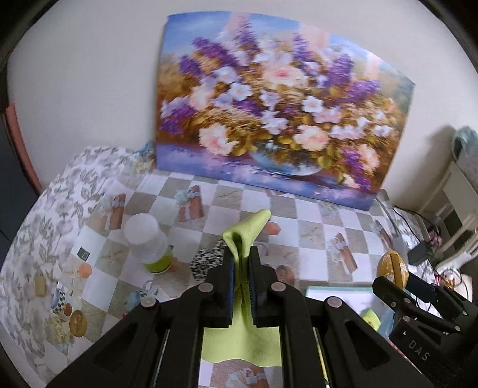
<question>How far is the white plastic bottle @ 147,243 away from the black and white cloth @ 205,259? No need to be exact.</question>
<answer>9 centimeters.</answer>
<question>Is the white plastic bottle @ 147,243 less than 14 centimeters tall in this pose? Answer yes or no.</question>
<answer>Yes.</answer>
